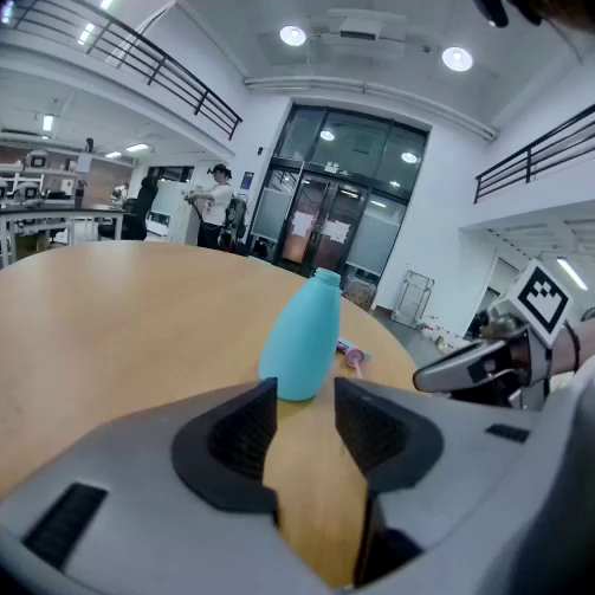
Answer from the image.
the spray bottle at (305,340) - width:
7.6 cm
